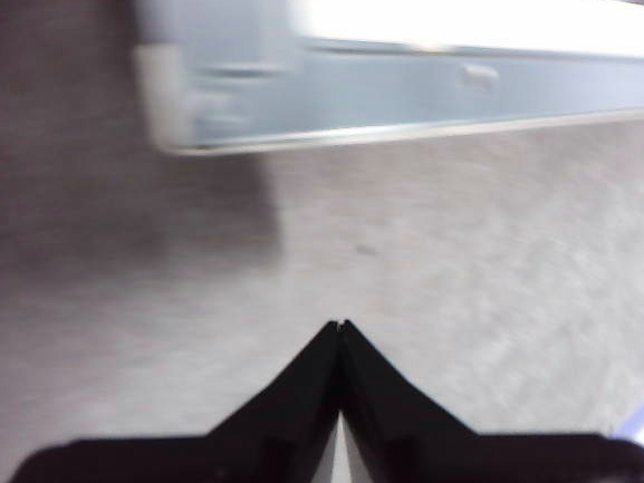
The lowered door seen at <420, 84> or point <352, 404>: which one is farther away from the camera?
Answer:
the lowered door seen at <420, 84>
Point <270, 28> or point <132, 105>: which one is farther away from the camera?
Answer:
point <132, 105>
Point <215, 289> or point <63, 40>: which one is farther away from the camera?
Answer:
point <215, 289>
Point <453, 92> or point <625, 341>: which one is farther away from the camera?
Answer:
point <625, 341>
